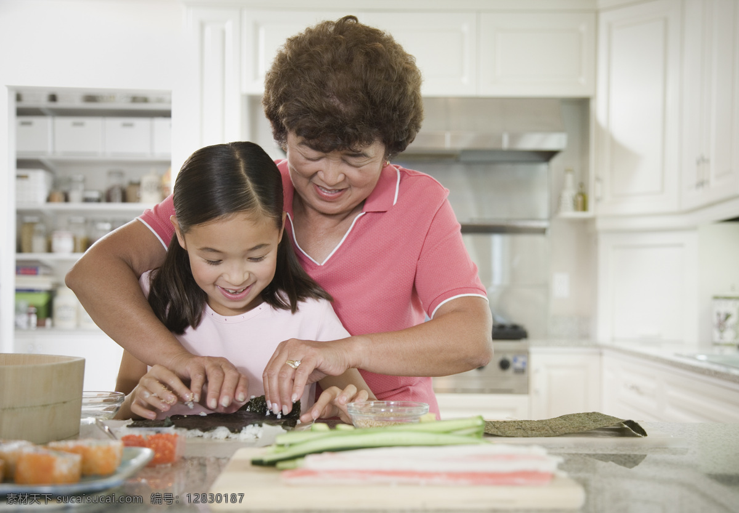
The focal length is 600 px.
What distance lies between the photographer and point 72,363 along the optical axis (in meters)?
0.71

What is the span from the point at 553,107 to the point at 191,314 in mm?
2626

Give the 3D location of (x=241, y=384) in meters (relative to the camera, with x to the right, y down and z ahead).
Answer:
(-0.20, 0.21, 0.96)

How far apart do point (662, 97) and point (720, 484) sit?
2805 mm

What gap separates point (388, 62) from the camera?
1148 mm

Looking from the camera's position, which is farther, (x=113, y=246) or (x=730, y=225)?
(x=730, y=225)

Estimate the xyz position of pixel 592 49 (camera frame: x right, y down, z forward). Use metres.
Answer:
(1.21, -1.12, 3.27)

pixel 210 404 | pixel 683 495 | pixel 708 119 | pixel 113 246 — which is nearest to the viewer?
pixel 683 495

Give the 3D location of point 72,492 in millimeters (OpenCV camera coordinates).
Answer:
(-264, 210, 535)

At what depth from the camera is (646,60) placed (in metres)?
3.08

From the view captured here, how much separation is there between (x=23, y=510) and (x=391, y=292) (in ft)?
2.97

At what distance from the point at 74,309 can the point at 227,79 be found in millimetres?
2031

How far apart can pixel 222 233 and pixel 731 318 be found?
2582 mm

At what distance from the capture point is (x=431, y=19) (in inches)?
129

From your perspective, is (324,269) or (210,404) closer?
(210,404)

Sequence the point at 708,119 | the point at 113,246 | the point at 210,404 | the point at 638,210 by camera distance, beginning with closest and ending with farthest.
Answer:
the point at 210,404
the point at 113,246
the point at 708,119
the point at 638,210

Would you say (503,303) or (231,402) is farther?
(503,303)

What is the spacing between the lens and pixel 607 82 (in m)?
3.23

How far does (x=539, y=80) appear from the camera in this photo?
129 inches

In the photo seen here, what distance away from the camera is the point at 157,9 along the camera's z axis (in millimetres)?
3484

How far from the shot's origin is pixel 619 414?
2.91 metres

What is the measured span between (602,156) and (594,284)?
0.76 metres

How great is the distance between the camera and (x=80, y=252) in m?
4.31
